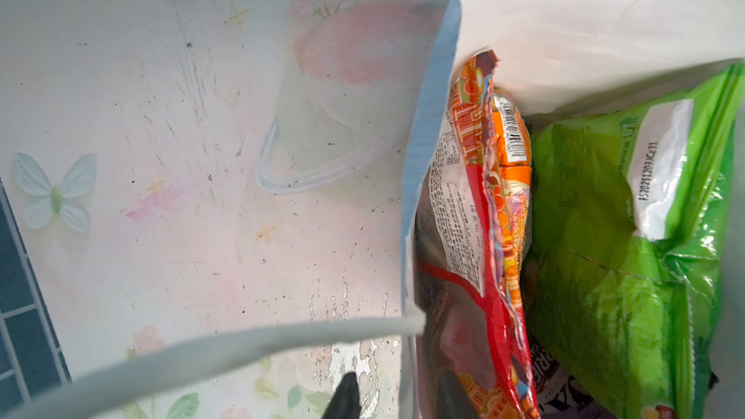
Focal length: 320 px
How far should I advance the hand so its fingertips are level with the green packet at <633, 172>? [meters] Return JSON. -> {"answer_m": 0.069}
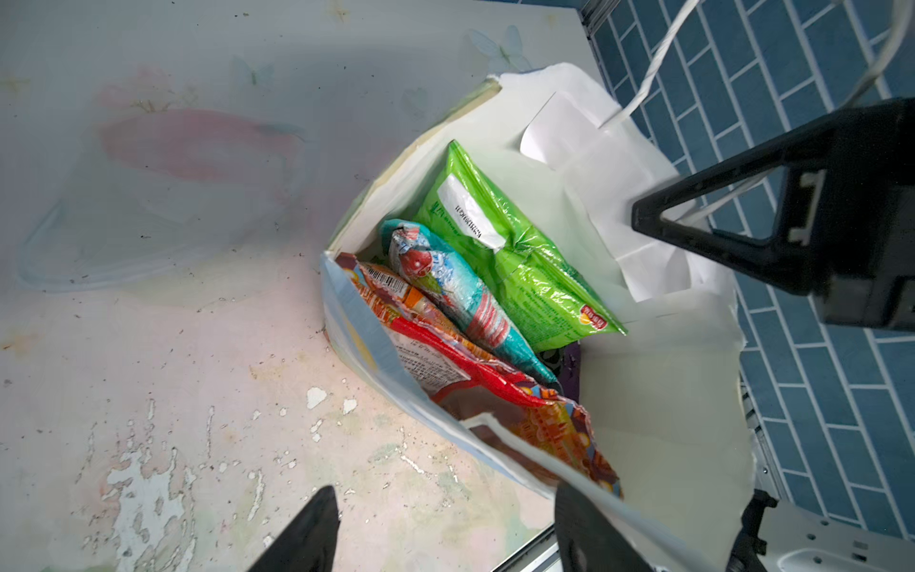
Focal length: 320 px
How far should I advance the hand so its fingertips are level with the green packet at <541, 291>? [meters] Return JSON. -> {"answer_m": 0.129}
